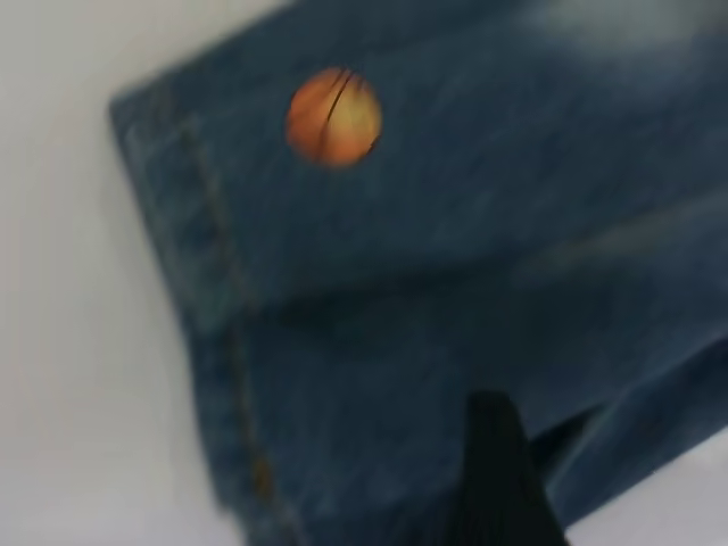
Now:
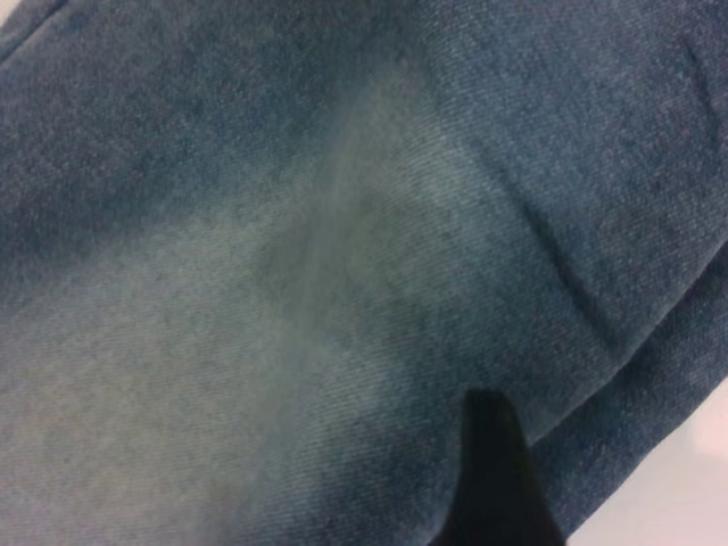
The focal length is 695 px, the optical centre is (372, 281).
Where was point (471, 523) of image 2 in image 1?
on the gripper
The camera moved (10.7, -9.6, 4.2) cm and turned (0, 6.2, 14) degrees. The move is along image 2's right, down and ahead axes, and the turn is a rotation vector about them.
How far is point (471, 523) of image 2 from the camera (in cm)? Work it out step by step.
Same point in image 1: it moves with the camera, so can't triangulate
Depth by eye ~ 8.5 cm
